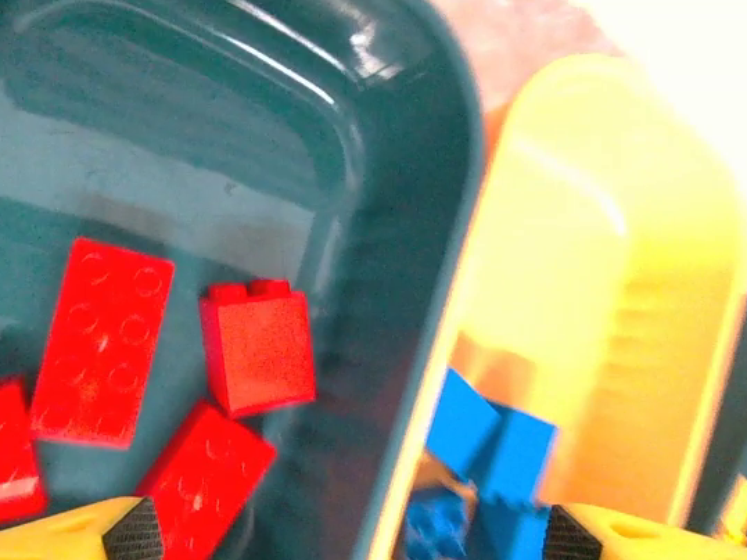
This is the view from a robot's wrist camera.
Input: how far left right up down to get on the dark teal tub at <399, 130>
[cm] Answer in JSON. Use signs: + is right and down.
Output: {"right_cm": 1.7, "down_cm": -4.9}
Input: how far is the hand from the orange tub at <635, 269> at the finger tips
[cm] Answer in JSON.
Output: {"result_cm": 26.7}
Input: What's the along-axis gap between the gripper tips and the dark teal tub at <399, 130>, in cm? Answer in JSON.
Output: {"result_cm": 14.5}
